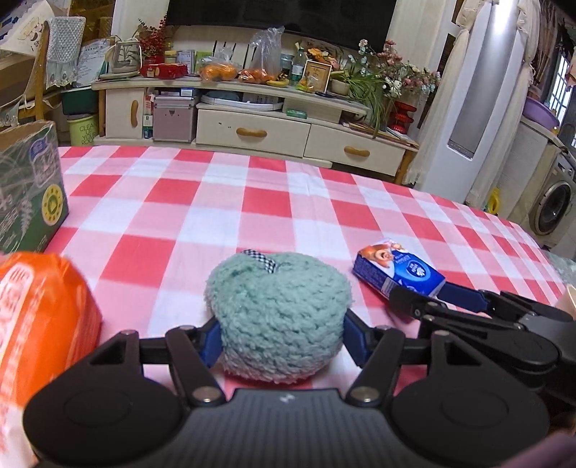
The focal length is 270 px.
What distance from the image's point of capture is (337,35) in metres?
1.029

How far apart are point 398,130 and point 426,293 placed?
1454 mm

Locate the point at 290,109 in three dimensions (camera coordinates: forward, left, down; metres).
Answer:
(1.129, -0.019, -0.665)

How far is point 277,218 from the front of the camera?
0.270 metres

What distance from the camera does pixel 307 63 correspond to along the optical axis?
1.070m

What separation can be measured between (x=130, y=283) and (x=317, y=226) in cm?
18.5

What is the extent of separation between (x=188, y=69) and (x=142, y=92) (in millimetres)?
247

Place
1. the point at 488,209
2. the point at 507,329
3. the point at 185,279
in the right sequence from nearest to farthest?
the point at 507,329 < the point at 185,279 < the point at 488,209

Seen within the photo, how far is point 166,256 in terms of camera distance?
0.663 feet

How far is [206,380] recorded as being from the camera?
6.5cm

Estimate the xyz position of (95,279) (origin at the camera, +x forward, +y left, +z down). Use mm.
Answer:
(168, 146, 21)

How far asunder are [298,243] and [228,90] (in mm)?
1140

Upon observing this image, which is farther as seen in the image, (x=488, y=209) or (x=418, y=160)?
(x=488, y=209)

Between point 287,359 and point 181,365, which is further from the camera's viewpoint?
point 287,359

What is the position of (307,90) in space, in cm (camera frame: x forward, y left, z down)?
(107.8, -9.6, -74.6)

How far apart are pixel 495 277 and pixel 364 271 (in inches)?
8.91

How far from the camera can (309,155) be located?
48.69 inches

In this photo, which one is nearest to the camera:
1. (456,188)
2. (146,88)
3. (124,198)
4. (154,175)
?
(124,198)

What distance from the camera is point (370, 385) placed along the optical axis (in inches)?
2.48

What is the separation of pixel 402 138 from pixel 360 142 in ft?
0.784

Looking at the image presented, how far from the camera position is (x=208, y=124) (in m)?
1.098

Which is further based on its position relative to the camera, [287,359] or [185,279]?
[185,279]

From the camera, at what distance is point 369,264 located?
0.690ft
